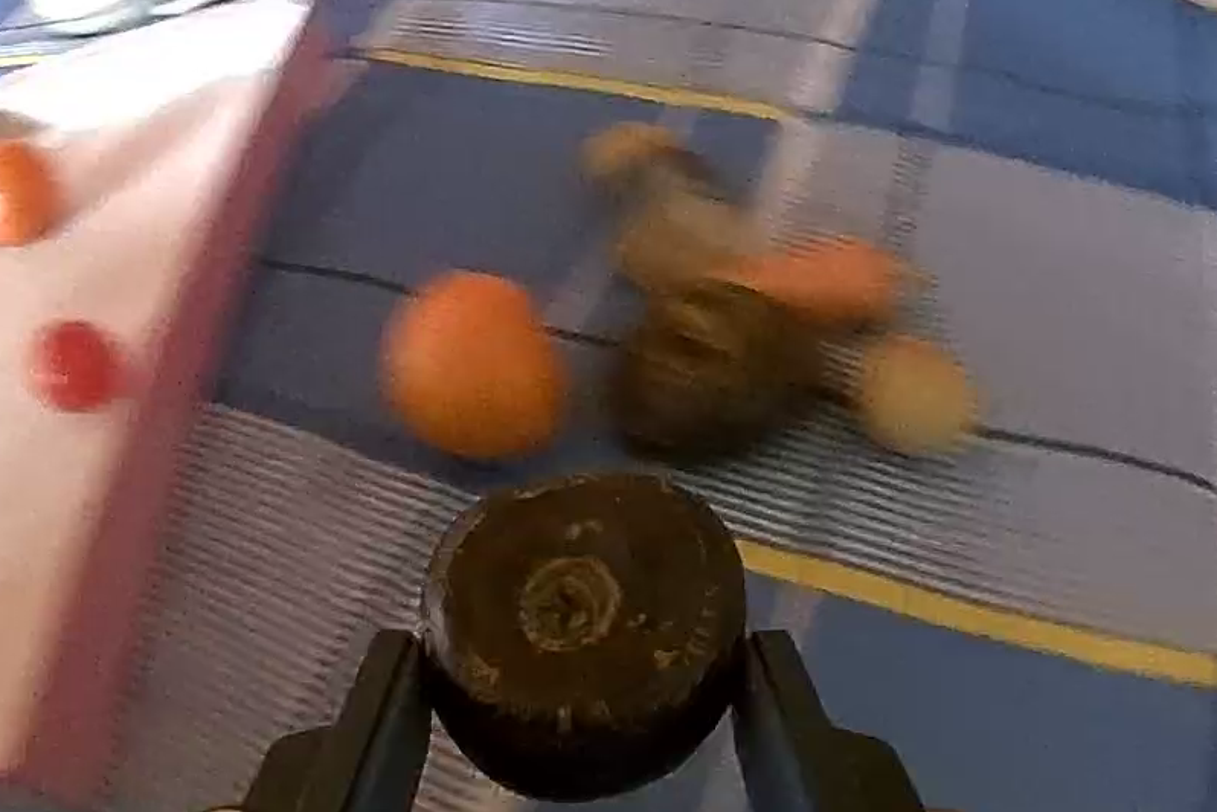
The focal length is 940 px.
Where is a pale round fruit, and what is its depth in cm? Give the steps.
Position in the image: (915, 393)
Opposite edges: (862, 347), (960, 446)
Apparent size = √((960 - 862)² + (446 - 347)²) = 139 px
True size ≈ 3.0 cm
Distance = focal length × true size / apparent size = 940 × 3.0 / 139 = 20.3 cm
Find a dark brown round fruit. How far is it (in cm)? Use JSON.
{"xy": [584, 628], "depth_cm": 10.8}
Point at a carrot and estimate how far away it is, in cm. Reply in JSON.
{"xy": [819, 272], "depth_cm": 21.4}
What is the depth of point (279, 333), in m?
0.24
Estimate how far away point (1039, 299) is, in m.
0.22
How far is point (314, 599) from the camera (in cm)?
19.1
